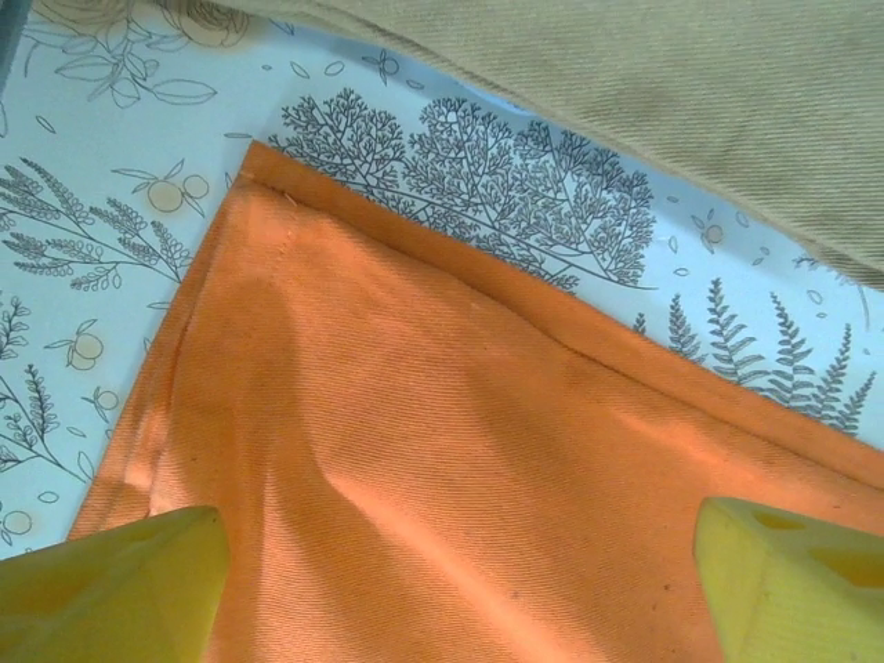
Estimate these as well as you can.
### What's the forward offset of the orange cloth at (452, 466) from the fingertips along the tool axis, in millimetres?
Roughly 93 mm.

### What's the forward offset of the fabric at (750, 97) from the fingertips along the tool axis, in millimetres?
Roughly 84 mm.

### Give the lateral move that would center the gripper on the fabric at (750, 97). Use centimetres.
Right by 7.8 cm.

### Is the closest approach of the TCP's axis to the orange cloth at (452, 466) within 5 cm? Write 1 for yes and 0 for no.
0

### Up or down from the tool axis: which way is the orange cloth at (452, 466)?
Down.

